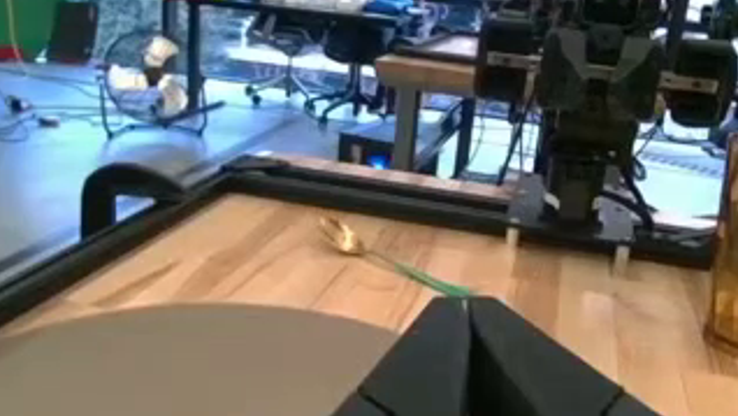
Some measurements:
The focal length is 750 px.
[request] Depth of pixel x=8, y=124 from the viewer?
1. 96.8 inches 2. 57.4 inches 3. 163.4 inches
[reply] 3.
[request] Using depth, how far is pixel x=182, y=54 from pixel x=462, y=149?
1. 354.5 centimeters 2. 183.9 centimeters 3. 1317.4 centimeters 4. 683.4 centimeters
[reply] 2.
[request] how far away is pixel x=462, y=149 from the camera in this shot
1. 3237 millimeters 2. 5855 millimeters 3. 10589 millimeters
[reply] 1.
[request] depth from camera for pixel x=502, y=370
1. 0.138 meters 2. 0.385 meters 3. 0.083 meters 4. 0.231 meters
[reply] 3.
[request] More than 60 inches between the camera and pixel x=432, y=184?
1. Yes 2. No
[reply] 2.
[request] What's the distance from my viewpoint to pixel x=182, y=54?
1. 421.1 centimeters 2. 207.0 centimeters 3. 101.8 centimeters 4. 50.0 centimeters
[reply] 1.
